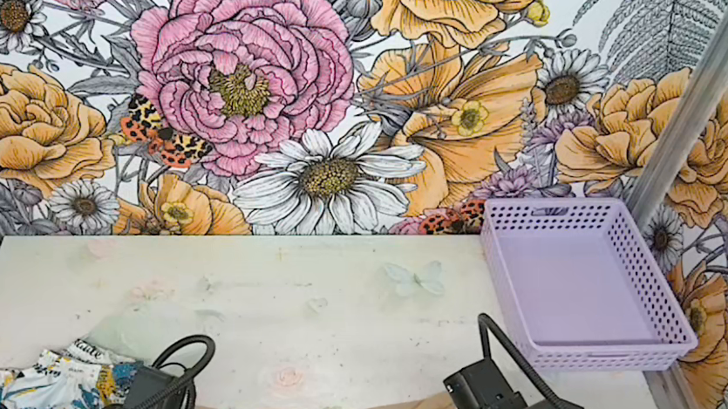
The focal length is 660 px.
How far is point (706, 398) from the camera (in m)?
1.043
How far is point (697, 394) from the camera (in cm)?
107.5
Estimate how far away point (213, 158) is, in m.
1.135
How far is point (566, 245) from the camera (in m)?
1.231
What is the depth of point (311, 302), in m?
1.149
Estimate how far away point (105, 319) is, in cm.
112.6
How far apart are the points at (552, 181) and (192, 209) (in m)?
0.656
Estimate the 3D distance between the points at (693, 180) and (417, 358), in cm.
53.4
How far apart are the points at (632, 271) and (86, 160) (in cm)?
96.7
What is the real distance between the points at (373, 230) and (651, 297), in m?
0.490
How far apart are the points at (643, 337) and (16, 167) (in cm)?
110.8
